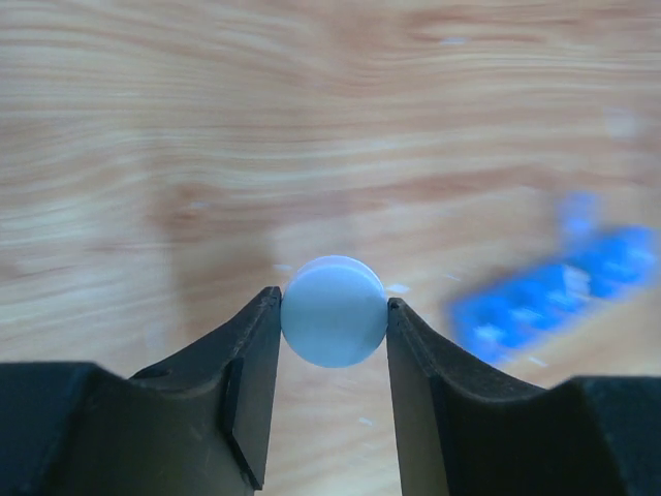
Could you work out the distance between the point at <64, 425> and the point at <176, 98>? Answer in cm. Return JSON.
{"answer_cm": 17.9}
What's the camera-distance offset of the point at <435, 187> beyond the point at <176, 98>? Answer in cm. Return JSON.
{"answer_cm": 5.6}
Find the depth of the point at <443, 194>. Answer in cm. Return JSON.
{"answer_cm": 24.2}
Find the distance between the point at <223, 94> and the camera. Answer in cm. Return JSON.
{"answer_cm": 19.1}
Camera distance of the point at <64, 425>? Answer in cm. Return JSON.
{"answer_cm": 3.3}
